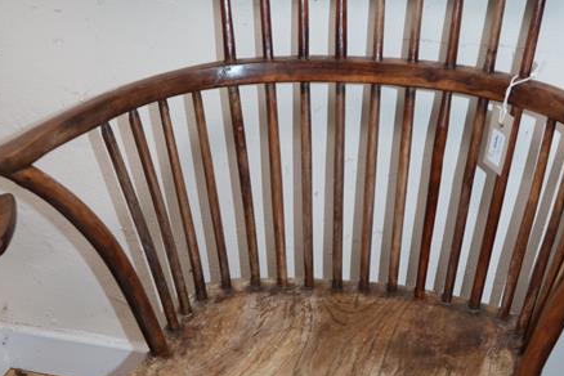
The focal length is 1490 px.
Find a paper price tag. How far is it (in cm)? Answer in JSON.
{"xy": [496, 139], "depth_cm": 140.1}
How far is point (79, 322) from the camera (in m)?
1.847
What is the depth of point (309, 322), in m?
1.427
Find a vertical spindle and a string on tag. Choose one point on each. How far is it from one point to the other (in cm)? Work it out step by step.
Vertical spindle: at (441, 139), depth ≈ 139.1 cm
String on tag: at (510, 89), depth ≈ 134.7 cm
Gap across the image ≈ 7.1 cm
Depth gap = 139.1 - 134.7 = 4.4 cm
Straight-line distance = √(gap across the image² + depth gap²) = √(7.1² + 4.4²) = 8.4 cm
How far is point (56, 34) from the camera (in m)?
1.583
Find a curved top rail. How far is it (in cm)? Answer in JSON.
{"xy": [359, 72], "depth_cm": 140.1}
